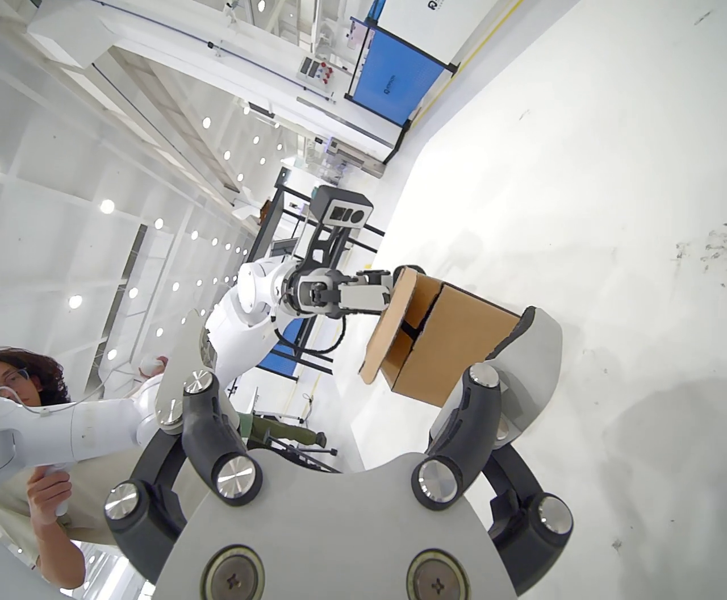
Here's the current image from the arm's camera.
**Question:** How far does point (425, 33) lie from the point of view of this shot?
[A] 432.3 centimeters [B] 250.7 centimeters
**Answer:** [B]

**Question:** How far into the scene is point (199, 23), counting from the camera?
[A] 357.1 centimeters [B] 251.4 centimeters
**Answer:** [B]

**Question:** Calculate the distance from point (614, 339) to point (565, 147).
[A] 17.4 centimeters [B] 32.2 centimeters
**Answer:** [A]

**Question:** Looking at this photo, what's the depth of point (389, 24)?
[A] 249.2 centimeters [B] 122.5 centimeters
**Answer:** [A]

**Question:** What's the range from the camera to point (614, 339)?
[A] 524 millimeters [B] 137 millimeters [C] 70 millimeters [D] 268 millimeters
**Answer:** [B]

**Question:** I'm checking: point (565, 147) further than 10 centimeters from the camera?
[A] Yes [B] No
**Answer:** [A]

